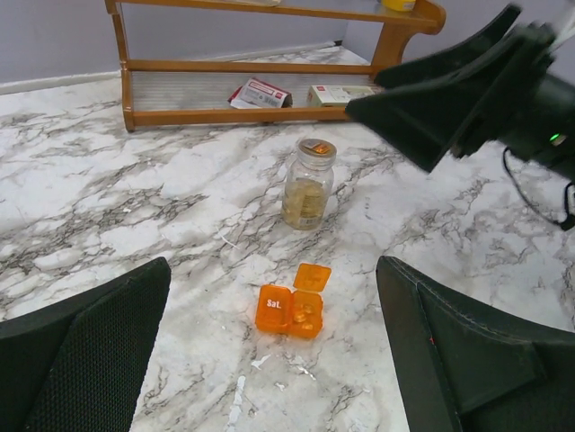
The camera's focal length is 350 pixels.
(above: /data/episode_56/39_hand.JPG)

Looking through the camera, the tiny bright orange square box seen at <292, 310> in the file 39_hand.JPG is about 31.0 centimeters away.
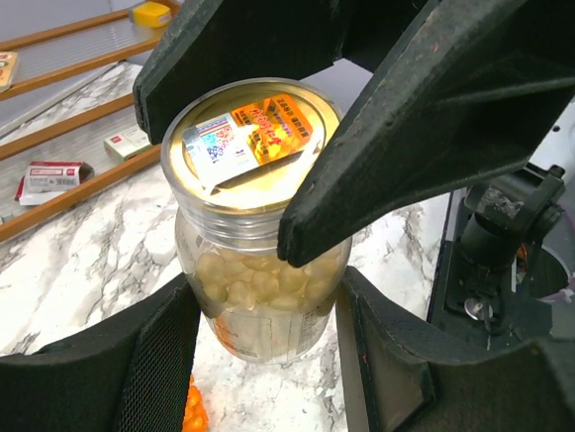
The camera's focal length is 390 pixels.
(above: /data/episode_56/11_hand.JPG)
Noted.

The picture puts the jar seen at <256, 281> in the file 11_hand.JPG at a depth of 9.9 centimeters.
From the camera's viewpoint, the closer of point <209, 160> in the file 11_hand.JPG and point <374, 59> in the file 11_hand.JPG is point <209, 160> in the file 11_hand.JPG.
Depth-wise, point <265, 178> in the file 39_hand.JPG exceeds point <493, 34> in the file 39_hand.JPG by 18.2 centimeters.
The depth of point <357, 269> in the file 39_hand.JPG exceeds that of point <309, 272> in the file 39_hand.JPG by 7.8 centimeters.
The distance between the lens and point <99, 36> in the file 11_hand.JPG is 55.9 centimeters.
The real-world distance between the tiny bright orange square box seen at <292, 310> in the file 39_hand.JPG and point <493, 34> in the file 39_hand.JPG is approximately 28.2 centimeters.
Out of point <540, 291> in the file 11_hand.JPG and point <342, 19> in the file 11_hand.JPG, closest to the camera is point <342, 19> in the file 11_hand.JPG.
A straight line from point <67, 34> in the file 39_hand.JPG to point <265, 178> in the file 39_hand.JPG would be 39.5 centimeters long.
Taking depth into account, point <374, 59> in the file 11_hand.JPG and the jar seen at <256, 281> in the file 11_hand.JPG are 8.2 centimeters apart.
